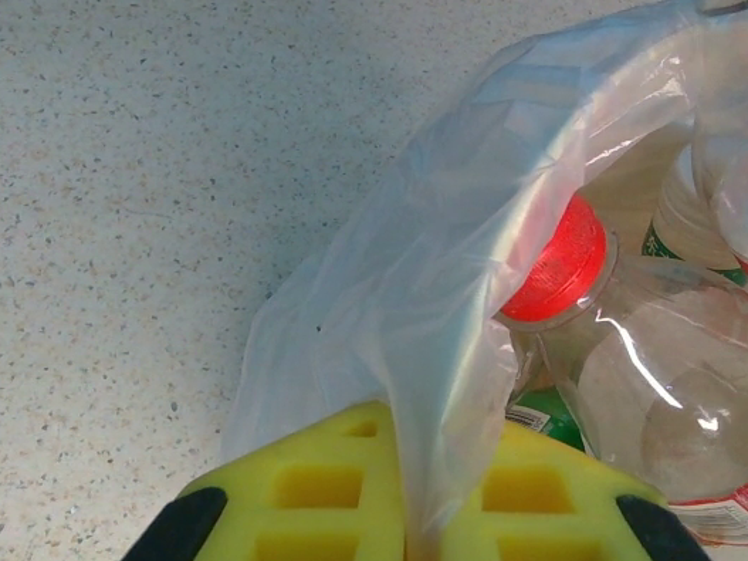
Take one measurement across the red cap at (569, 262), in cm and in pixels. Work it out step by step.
Physical size ~ 2.5 cm
Endpoints: (531, 322), (597, 219)
Size in pixels = sqrt((597 - 531)**2 + (322 - 219)**2) = 122 px
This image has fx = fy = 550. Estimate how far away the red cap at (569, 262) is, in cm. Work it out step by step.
Depth = focal length * physical size / size in pixels = 550 * 2.5 / 122 = 11.3 cm
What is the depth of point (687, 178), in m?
0.132
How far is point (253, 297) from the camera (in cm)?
35.7
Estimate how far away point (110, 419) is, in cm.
30.9
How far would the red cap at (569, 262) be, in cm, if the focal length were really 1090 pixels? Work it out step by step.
Depth = focal length * physical size / size in pixels = 1090 * 2.5 / 122 = 22.3 cm
